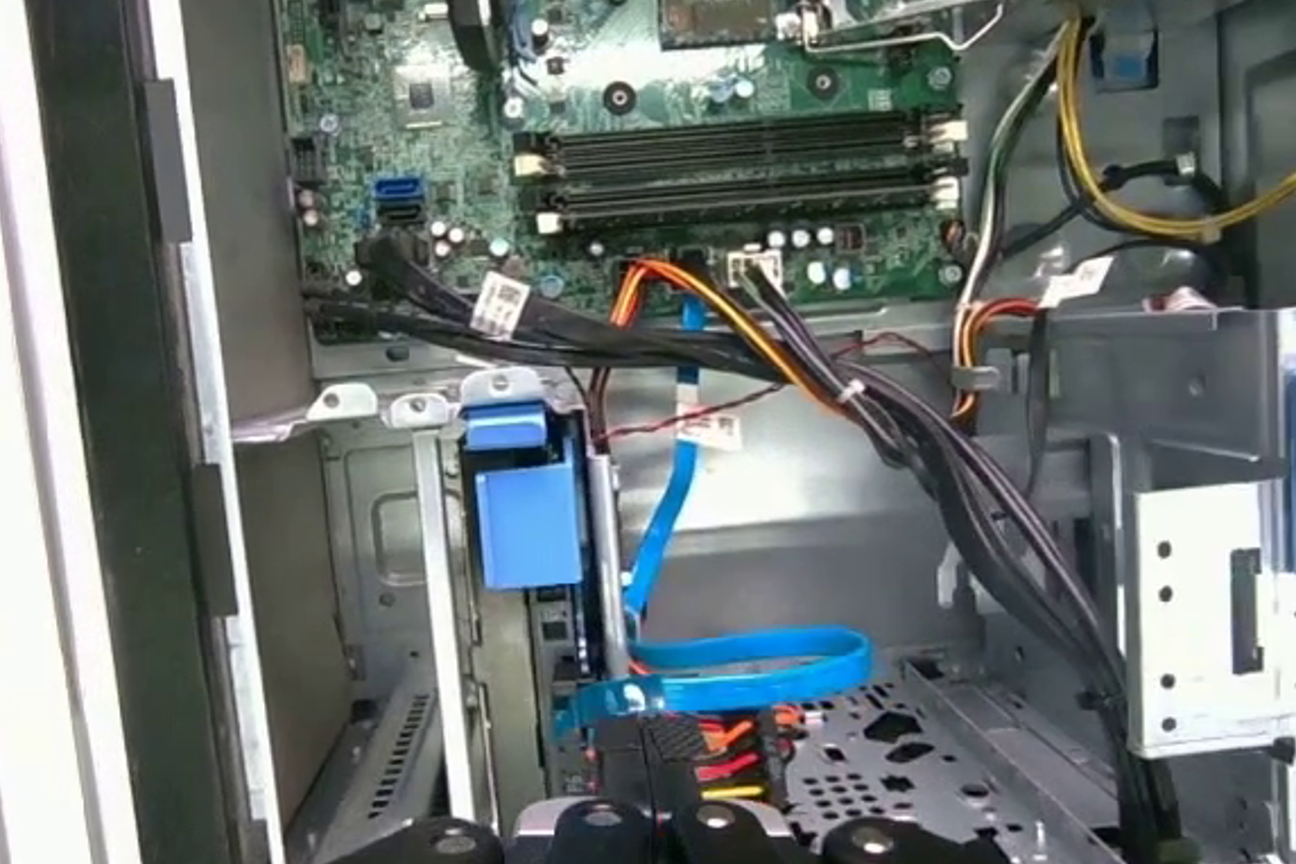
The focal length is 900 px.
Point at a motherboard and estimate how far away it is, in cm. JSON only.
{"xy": [557, 75], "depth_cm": 32.5}
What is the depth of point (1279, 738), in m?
0.202
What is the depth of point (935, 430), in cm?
27.1
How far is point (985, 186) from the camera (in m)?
0.336
